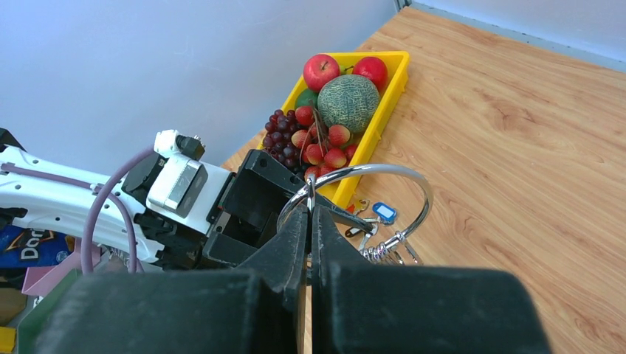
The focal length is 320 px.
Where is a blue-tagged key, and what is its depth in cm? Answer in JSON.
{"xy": [385, 212], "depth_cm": 53.8}
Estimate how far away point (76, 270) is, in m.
0.762
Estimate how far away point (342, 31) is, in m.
0.821
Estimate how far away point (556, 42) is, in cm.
56.4
